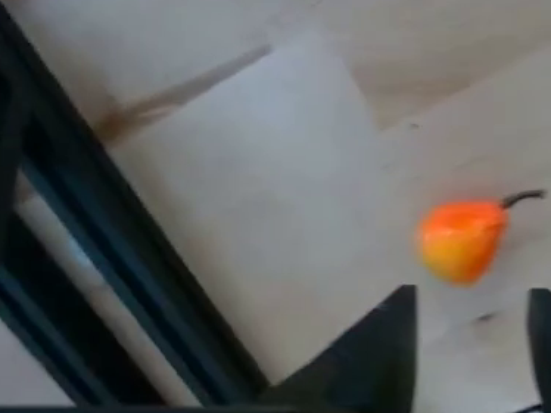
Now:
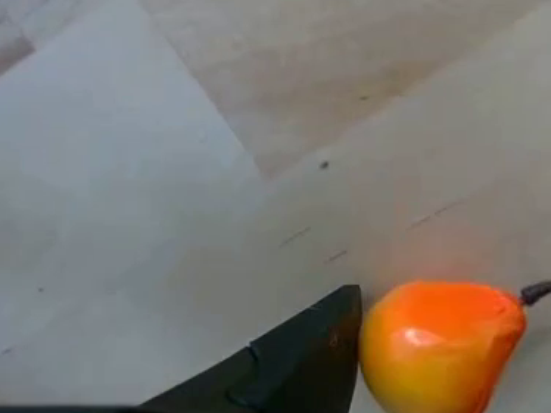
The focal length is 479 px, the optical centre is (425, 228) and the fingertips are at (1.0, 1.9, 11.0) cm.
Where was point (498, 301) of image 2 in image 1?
[489, 208]
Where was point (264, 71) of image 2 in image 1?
[389, 72]
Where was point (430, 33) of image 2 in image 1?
[484, 56]
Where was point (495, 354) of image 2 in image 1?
[486, 236]
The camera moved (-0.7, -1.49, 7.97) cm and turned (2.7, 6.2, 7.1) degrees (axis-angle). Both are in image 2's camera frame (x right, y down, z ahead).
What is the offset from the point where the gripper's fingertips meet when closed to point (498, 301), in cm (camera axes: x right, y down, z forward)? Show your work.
Match in image 1: (489, 208)
Lens distortion: small
With the camera's turn undone = (489, 208) rotated by (-2.7, -6.2, -7.1) degrees = (435, 226)
Disparity in y = 226 - 301 = -75 px
Pixels from centre = 226 - 228 = -2 px
Depth = (focal length * move down - pixels from centre * move ahead) / disparity = (479 * (-1.49) - (-2) * 7.97) / (-75) = (-713.71 - (-15.94)) / (-75) = -697.77 / (-75) = 9.3 cm
Right of the camera = (x - centre x) * depth / focal length = (498 - 425) * 9.3 / 479 = 1.4 cm
Down from the camera = (y - centre y) * depth / focal length = (301 - 228) * 9.3 / 479 = 1.4 cm
Offset = (right, down, depth) - fingertips = (1.4, 1.4, 9.3) - (1.0, 1.9, 11.0) = (0.4, -0.5, -1.7) cm
If I closed now, would that point be between the fingertips? maybe
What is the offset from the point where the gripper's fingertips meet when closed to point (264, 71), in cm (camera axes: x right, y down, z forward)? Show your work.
Match in image 1: (389, 72)
Lens distortion: small
With the camera's turn undone = (389, 72) rotated by (-2.7, -6.2, -7.1) degrees = (319, 103)
Disparity in x = 319 - 264 = 55 px
Pixels from centre = 319 - 425 = -106 px
Depth = (focal length * move right - pixels from centre * move ahead) / disparity = (479 * (-0.7) - (-106) * 7.97) / 55 = (-335.3 - (-844.82)) / 55 = 509.52 / 55 = 9.3 cm
Right of the camera = (x - centre x) * depth / focal length = (264 - 425) * 9.3 / 479 = -3.1 cm
Down from the camera = (y - centre y) * depth / focal length = (71 - 228) * 9.3 / 479 = -3.0 cm
Offset = (right, down, depth) - fingertips = (-3.1, -3.0, 9.3) - (1.0, 1.9, 11.0) = (-4.1, -4.9, -1.7) cm
If I closed now, would that point be between the fingertips? no
